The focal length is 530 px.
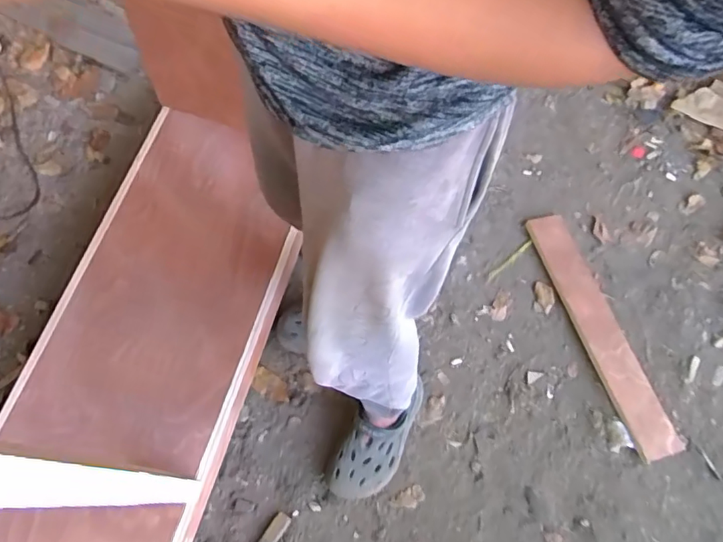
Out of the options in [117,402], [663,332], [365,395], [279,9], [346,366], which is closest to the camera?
[279,9]

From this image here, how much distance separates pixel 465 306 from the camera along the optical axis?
1.262 metres

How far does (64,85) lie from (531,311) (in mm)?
1366

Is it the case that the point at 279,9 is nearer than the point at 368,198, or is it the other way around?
the point at 279,9

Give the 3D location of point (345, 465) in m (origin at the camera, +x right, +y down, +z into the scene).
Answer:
(-0.031, 0.383, 1.025)

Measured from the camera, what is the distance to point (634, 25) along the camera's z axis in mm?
234

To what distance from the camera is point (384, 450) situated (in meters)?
1.044

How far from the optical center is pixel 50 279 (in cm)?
124.6

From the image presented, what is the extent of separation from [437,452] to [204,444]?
18.68 inches

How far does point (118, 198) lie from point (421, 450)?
33.72 inches

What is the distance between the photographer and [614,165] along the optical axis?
1.532 metres

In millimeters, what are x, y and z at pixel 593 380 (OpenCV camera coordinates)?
(512, 243, 1159)

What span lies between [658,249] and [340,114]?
125.7 cm

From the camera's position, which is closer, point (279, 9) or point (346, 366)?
point (279, 9)

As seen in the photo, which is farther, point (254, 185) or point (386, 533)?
point (254, 185)

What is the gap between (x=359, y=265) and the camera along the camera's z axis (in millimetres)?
510

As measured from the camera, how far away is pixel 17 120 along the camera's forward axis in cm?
142.6

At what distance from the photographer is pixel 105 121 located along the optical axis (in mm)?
1444

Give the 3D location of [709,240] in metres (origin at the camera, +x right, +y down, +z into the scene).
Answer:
(0.917, -0.078, 1.404)

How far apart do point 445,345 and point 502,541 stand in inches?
16.39

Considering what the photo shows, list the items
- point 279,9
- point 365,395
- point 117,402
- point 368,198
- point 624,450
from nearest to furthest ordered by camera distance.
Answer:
point 279,9 → point 368,198 → point 365,395 → point 117,402 → point 624,450

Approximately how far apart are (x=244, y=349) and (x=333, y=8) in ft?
2.795

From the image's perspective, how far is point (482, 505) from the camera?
1040 mm
